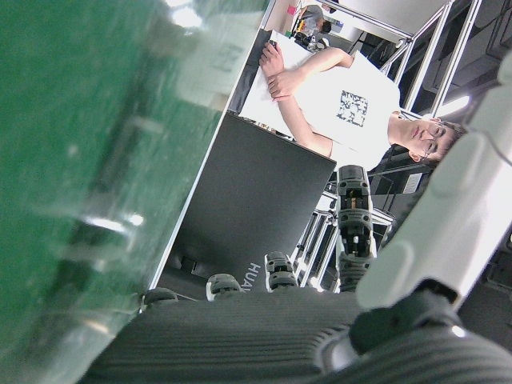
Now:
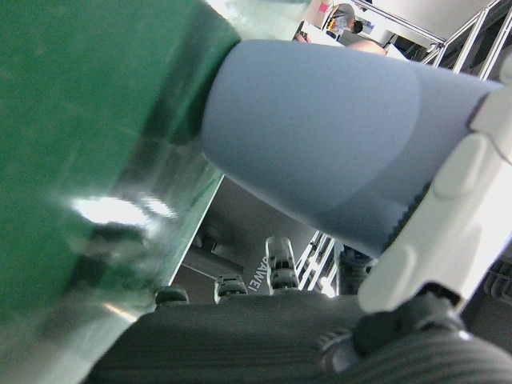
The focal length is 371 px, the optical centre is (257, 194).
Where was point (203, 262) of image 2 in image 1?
[183, 286]
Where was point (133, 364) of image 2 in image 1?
on the gripper
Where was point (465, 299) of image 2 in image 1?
on the gripper
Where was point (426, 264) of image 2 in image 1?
moved
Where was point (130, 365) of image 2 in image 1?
on the gripper
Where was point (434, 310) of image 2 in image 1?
on the gripper
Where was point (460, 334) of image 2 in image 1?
on the gripper
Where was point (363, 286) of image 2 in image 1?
on the gripper
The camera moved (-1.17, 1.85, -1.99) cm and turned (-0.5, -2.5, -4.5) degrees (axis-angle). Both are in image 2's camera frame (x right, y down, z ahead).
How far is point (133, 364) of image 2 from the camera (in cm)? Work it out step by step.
Match in image 1: it moves with the camera, so can't triangulate
Estimated depth ≈ 7.5 cm
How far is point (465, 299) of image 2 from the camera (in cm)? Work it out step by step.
Match in image 1: it moves with the camera, so can't triangulate
Estimated depth ≈ 7.5 cm
